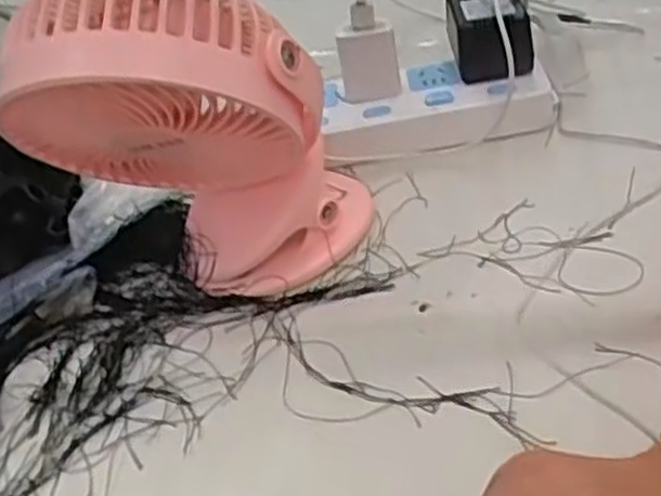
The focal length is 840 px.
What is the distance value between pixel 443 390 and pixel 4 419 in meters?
0.217

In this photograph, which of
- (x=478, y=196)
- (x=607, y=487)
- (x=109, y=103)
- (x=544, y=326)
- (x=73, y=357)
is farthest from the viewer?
(x=478, y=196)

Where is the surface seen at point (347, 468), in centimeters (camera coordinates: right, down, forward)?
(0.8, 10.1, 38.7)

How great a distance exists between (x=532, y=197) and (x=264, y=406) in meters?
0.198

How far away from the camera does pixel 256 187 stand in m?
0.458

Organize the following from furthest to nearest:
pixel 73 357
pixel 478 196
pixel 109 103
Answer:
1. pixel 478 196
2. pixel 73 357
3. pixel 109 103

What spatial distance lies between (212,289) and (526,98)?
0.229m

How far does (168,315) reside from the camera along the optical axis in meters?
0.463

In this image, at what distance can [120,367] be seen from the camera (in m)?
0.437

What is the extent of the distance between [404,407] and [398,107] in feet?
0.708

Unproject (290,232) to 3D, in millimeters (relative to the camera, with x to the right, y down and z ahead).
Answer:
(-21, -9, 476)

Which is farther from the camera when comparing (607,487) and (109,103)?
(109,103)

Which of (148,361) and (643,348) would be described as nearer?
(643,348)

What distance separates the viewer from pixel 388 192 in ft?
1.693

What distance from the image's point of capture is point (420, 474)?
0.375m

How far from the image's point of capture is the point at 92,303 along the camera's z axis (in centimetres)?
48.2

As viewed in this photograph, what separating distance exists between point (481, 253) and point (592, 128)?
14.1cm

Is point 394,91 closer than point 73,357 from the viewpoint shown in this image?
No

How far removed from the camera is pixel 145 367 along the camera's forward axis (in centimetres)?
43.6

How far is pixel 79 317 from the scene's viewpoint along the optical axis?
18.68 inches

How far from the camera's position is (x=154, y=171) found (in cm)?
45.0

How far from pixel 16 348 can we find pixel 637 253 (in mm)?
324

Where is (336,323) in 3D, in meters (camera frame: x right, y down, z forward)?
(0.004, 0.038, 0.430)
